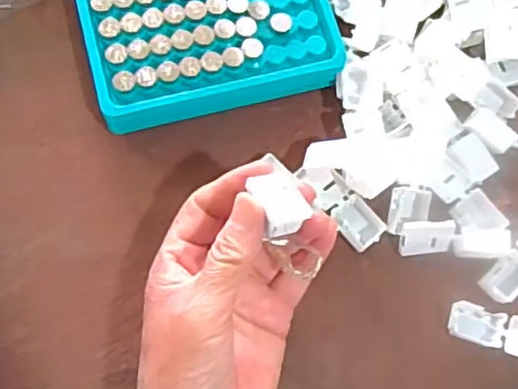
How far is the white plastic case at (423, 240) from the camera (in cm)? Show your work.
Endpoints: (399, 238), (455, 235)
Physical span: about 2.9 cm
Span in pixels = sqrt((455 - 399)^2 + (238 - 235)^2) = 56 px
Focal length: about 640 px
Distance = focal length * physical span / span in pixels = 640 * 2.9 / 56 = 33.1 cm
